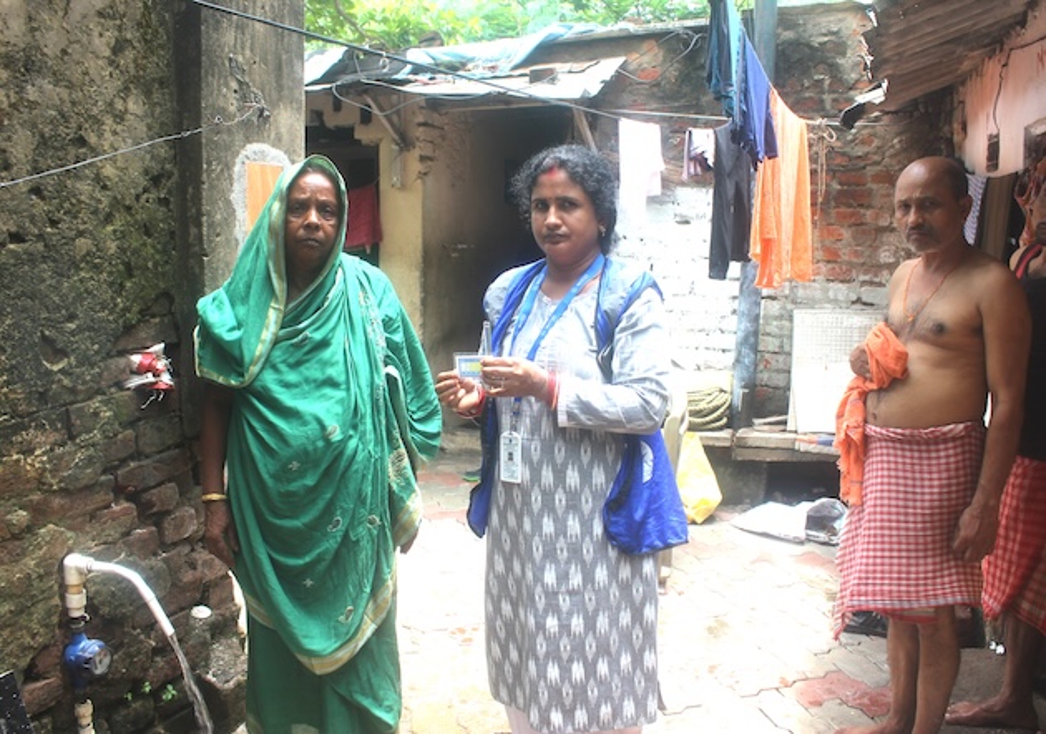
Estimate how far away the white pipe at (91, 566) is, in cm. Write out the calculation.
Endpoints: (64, 604), (174, 627)
Real size: about 31.5 cm
Size in pixels = sqrt((174 - 64)^2 + (627 - 604)^2) = 112 px
Focal length: about 830 px
Distance = focal length * real size / size in pixels = 830 * 31.5 / 112 = 233.4 cm
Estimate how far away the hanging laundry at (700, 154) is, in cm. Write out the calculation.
Endpoints: (692, 127), (689, 181)
Real size: about 37.4 cm
Size in pixels = sqrt((692 - 689)^2 + (181 - 127)^2) = 54 px
Distance = focal length * real size / size in pixels = 830 * 37.4 / 54 = 574.9 cm
